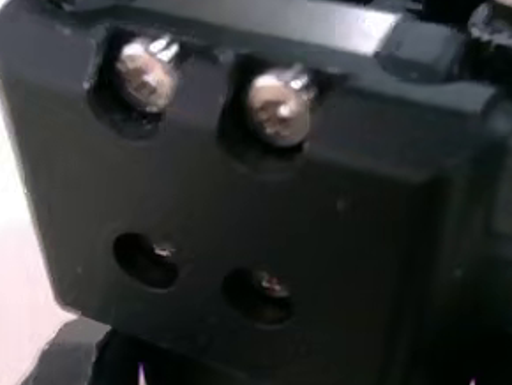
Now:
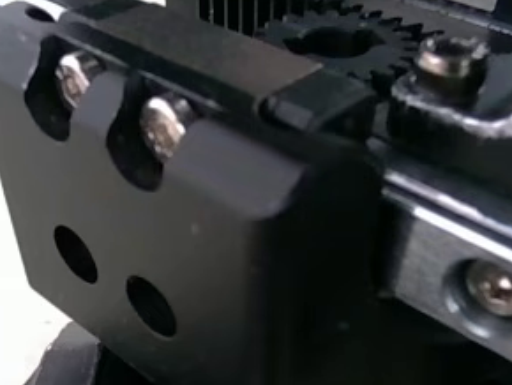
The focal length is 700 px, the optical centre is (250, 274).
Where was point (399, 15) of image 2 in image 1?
out of view
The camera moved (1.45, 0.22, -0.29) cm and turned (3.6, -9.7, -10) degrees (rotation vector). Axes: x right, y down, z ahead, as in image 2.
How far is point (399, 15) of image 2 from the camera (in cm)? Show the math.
In image 1: out of view, so can't triangulate
Depth by eye ≈ 7.1 cm
